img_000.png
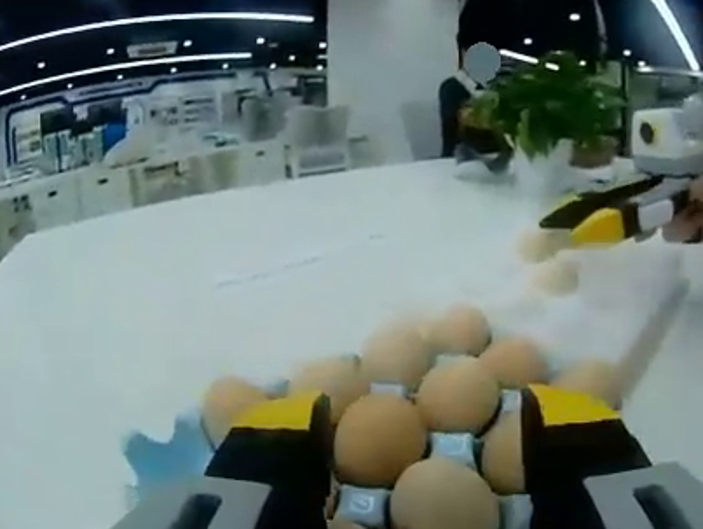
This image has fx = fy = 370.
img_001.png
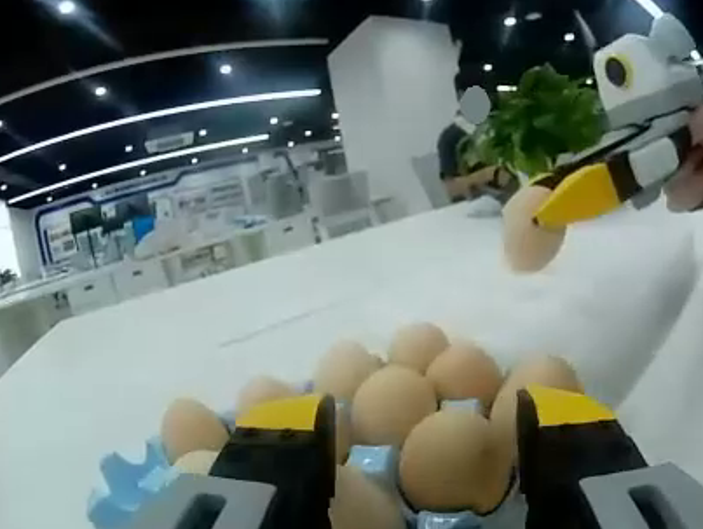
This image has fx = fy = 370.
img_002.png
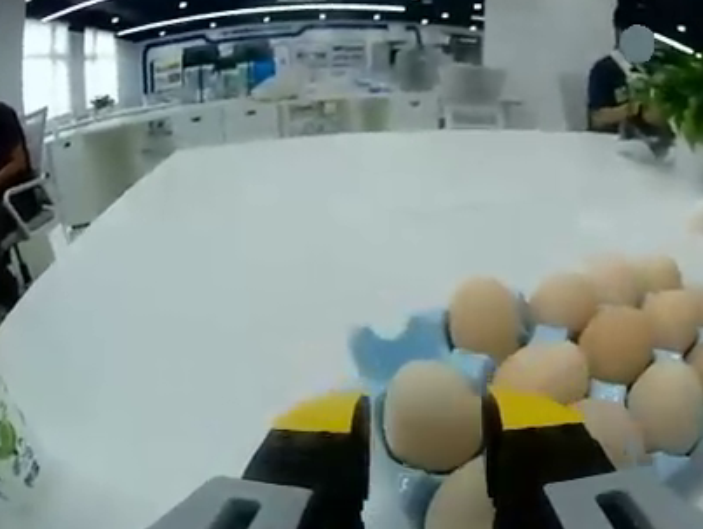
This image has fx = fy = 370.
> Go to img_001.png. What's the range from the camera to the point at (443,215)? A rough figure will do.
1.1 metres
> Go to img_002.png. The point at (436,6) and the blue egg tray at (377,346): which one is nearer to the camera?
the blue egg tray at (377,346)
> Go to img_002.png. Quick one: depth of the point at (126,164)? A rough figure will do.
2.7 metres
